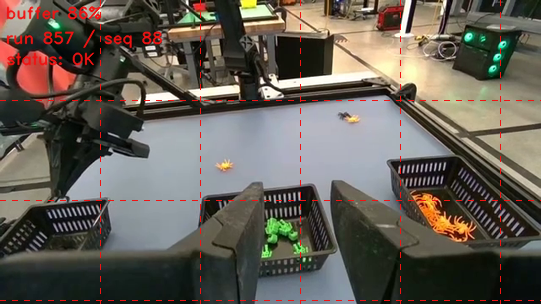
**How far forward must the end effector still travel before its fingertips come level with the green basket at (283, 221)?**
Only counting the approach direction, the green basket at (283, 221) is forward of the fingertip plane by 232 millimeters.

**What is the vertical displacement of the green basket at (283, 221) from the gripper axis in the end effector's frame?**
In the wrist view, the vertical jog that puts the tool tip in line with the green basket at (283, 221) is 174 millimeters down.

